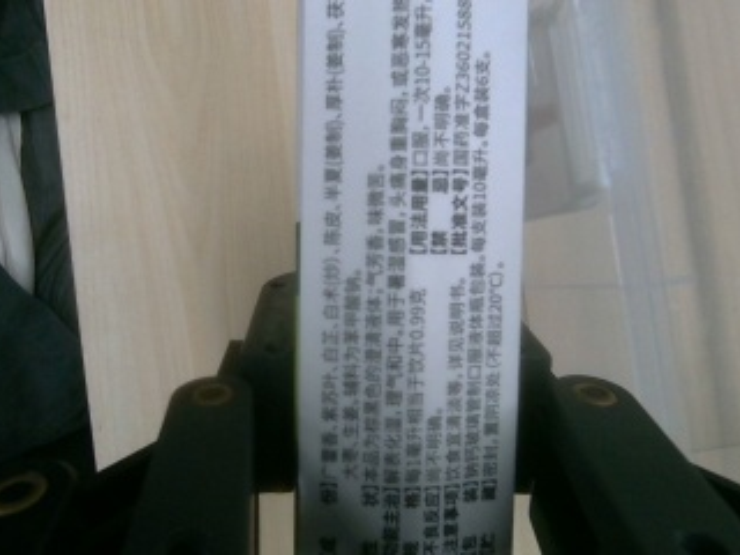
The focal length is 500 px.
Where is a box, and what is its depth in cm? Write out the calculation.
Location: (412, 232)
Opposite edges: (299, 276), (521, 278)
Apparent span = √((521 - 299)² + (278 - 276)²) = 222 px
Real span ≈ 3.0 cm
Depth = focal length × real span / apparent span = 500 × 3.0 / 222 = 6.8 cm
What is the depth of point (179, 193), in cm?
24.7
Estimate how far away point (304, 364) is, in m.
0.068
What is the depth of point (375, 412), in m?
0.068
